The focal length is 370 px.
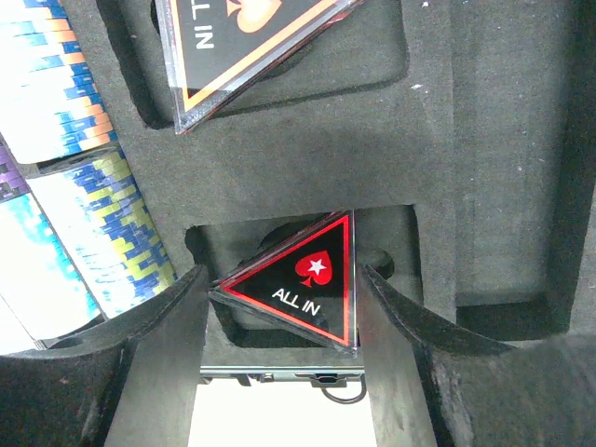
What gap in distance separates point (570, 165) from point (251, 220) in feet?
0.383

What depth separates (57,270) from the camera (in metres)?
0.164

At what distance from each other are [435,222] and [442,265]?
0.062 ft

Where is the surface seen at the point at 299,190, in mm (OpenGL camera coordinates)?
(-1, 13, -130)

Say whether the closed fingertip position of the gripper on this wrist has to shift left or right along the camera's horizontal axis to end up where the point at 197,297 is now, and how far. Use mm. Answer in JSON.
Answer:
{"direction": "left", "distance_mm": 24}

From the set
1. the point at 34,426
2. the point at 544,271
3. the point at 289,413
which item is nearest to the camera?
the point at 34,426

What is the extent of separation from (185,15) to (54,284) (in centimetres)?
13.2

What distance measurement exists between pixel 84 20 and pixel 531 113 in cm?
15.1

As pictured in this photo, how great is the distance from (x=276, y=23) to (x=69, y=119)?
0.075 m

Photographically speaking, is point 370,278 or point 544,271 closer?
point 370,278

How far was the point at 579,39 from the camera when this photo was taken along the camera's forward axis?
11.0cm

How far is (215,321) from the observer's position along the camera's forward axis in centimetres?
8.8

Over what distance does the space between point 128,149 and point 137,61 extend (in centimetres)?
3.1

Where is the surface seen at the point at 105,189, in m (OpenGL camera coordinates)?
(-0.071, 0.013, -0.132)

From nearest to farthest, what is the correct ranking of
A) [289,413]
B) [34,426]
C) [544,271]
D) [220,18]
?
[34,426]
[220,18]
[544,271]
[289,413]

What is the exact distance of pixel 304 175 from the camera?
0.416ft

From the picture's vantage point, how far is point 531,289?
6.19 inches

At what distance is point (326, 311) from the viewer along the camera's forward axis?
0.148 m

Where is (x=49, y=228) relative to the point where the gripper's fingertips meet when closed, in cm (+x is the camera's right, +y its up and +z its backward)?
(-10.5, 1.8, -1.0)

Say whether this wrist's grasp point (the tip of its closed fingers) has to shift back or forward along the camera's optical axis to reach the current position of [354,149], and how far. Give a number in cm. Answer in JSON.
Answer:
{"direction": "back", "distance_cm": 2.9}

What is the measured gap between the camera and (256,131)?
122 millimetres

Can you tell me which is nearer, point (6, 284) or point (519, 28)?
point (519, 28)

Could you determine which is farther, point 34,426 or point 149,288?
point 149,288

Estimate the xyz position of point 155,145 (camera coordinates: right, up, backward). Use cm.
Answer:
(-5.2, 2.9, -13.1)

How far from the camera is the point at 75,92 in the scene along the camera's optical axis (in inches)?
4.71

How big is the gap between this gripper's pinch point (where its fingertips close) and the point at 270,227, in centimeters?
2.0

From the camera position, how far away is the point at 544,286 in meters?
0.153
